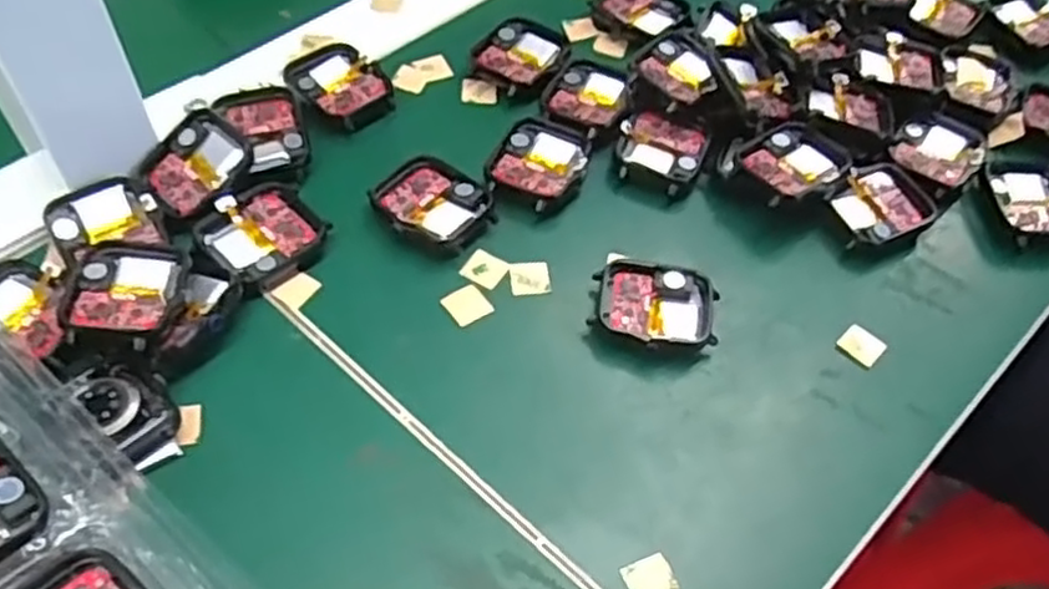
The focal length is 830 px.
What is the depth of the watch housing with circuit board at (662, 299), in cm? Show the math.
Edges: (592, 279), (719, 301)
Physical span ~ 5.0 cm
Apparent span = sqrt((719 - 592)**2 + (301 - 279)**2) = 129 px
Depth = focal length * physical span / apparent span = 830 * 5.0 / 129 = 32.2 cm
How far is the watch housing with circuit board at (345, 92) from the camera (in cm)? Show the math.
Edges: (314, 50), (369, 124)
Physical span ~ 4.1 cm
Apparent span = sqrt((369 - 314)**2 + (124 - 50)**2) = 92 px
Depth = focal length * physical span / apparent span = 830 * 4.1 / 92 = 37.0 cm
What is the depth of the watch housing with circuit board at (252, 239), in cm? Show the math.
Edges: (216, 269), (296, 193)
Physical span ~ 4.3 cm
Apparent span = sqrt((296 - 216)**2 + (269 - 193)**2) = 110 px
Depth = focal length * physical span / apparent span = 830 * 4.3 / 110 = 32.4 cm
